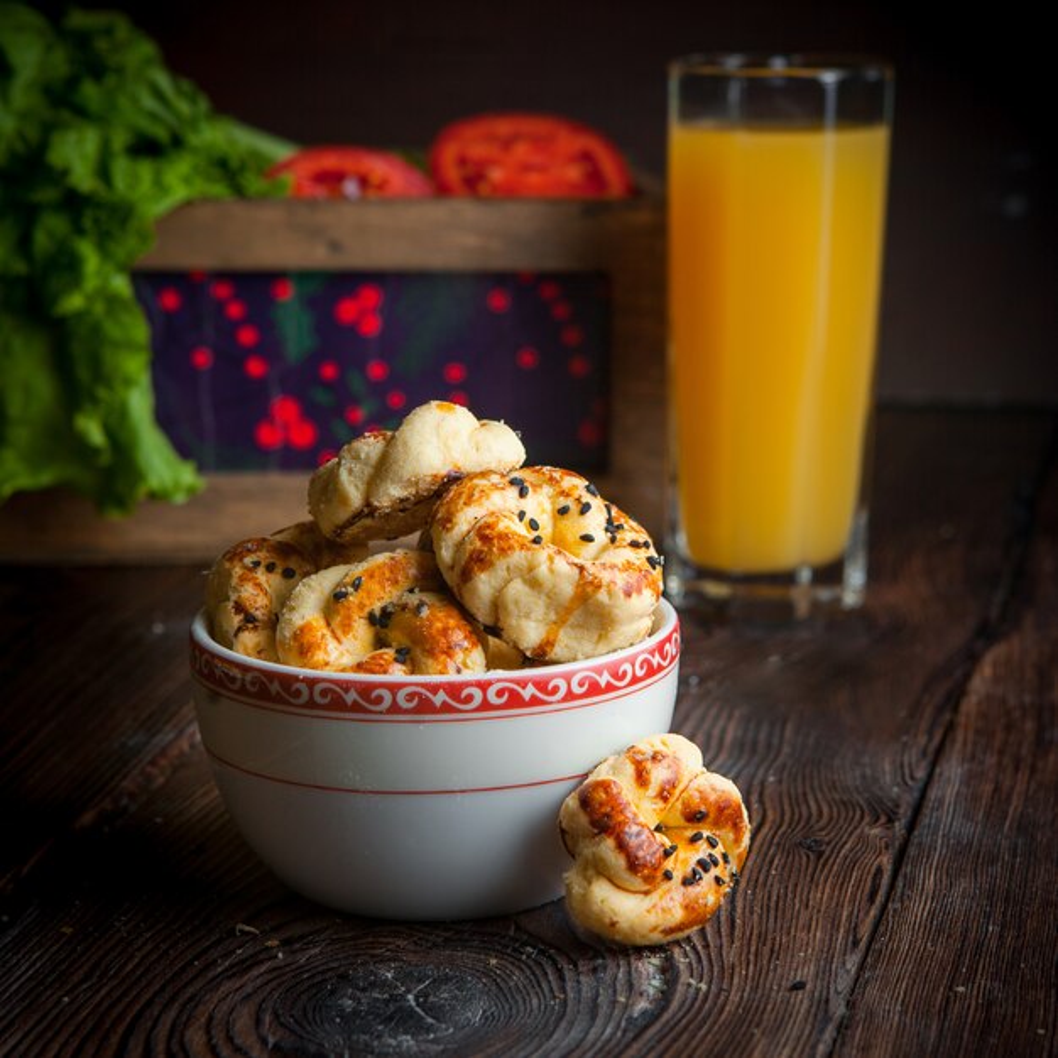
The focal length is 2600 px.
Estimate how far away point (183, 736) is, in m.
0.686
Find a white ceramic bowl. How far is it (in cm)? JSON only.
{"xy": [421, 769], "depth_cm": 53.4}
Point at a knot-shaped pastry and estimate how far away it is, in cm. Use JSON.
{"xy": [546, 561], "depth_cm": 52.6}
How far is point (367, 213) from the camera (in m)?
0.868
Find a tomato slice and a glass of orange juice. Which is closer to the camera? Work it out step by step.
Tomato slice: pixel (526, 158), depth ≈ 95.2 cm
Glass of orange juice: pixel (773, 323), depth ≈ 81.6 cm
Comparison: 81.6 < 95.2
Closer: glass of orange juice
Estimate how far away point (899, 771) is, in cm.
66.4
